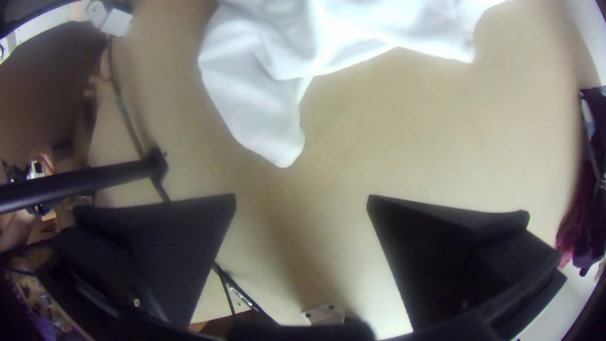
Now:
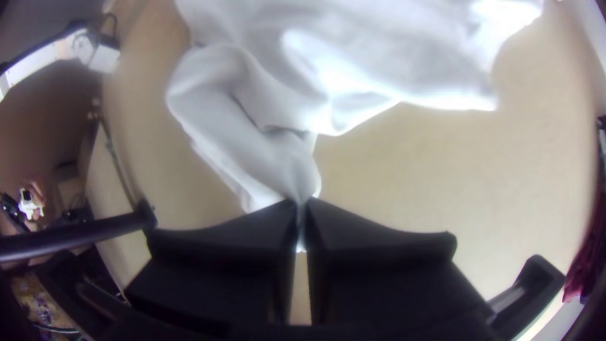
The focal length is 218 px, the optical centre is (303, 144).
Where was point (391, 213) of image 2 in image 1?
[386, 139]
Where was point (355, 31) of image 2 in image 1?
out of view
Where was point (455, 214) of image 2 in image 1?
[441, 144]
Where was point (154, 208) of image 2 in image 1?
[166, 154]
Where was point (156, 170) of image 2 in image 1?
[170, 116]
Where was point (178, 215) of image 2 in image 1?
[191, 155]
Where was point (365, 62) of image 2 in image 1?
[364, 18]
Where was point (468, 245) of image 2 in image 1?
[455, 175]
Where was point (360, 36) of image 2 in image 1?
[361, 0]
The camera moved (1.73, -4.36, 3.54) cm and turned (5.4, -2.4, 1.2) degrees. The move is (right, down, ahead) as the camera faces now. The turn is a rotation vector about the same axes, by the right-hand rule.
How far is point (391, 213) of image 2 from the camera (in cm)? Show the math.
Same point in image 1: (386, 139)
Lens distortion: too large to triangulate
Depth ≈ 15.6 cm
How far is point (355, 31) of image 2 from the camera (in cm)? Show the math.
Same point in image 1: out of view, so can't triangulate
Depth ≈ 14.6 cm
